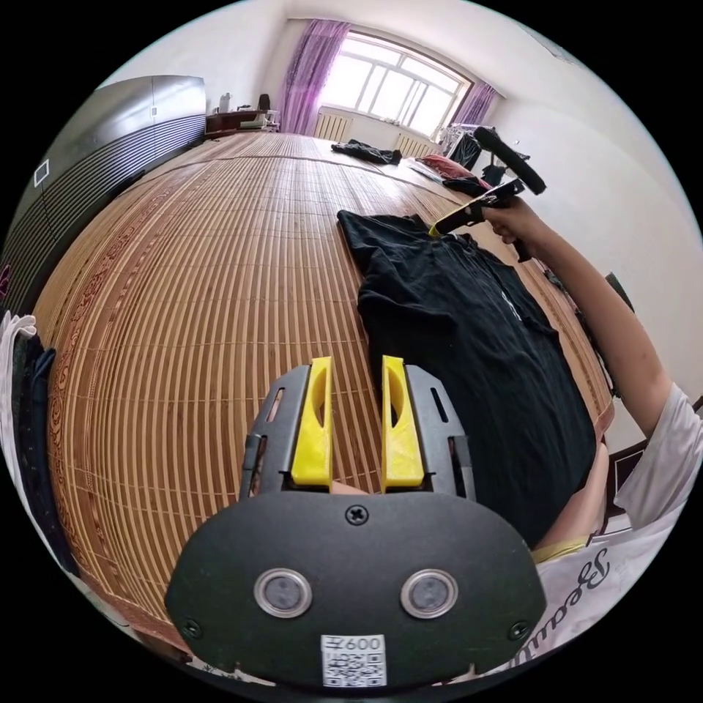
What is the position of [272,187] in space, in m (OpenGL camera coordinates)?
(-0.230, 0.465, -0.424)

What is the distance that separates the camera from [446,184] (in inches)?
42.50

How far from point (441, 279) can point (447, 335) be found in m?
0.157

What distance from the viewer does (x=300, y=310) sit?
273 mm

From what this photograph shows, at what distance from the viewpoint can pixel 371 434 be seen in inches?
8.81

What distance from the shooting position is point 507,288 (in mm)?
546

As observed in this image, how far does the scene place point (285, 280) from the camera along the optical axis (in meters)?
0.289

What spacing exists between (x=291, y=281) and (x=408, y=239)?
1.120ft

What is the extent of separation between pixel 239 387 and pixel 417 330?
0.868 ft

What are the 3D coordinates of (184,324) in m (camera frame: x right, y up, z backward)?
(-0.220, 0.043, -0.209)

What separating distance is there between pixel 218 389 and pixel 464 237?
810 millimetres

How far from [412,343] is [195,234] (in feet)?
1.452

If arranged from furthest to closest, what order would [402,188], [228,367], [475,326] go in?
[402,188], [475,326], [228,367]

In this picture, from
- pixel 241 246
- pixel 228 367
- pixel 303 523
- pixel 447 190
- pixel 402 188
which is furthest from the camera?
pixel 447 190

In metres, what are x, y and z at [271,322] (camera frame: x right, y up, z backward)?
(-0.109, 0.045, -0.250)

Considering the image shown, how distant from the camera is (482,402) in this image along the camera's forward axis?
0.294m

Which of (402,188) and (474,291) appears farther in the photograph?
(402,188)

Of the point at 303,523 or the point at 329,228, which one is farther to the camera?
the point at 329,228

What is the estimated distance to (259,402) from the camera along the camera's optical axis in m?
0.202

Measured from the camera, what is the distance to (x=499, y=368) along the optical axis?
1.111ft

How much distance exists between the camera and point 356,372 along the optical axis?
25.5 centimetres

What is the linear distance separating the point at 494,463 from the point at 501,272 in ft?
2.172
